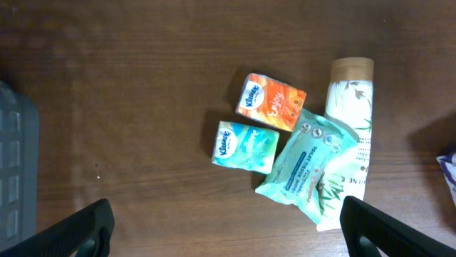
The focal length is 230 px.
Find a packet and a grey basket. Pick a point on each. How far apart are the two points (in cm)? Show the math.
Packet: pixel (271, 101), depth ≈ 28.3 cm
Grey basket: pixel (19, 118), depth ≈ 25.6 cm
Difference across the image ≈ 28.7 cm
Depth difference = 28.3 - 25.6 = 2.7 cm
Distance = √(difference across the image² + depth difference²) = √(28.7² + 2.7²) = 28.8 cm
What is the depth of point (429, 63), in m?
0.326
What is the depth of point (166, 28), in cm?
30.7
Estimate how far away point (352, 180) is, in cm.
27.2
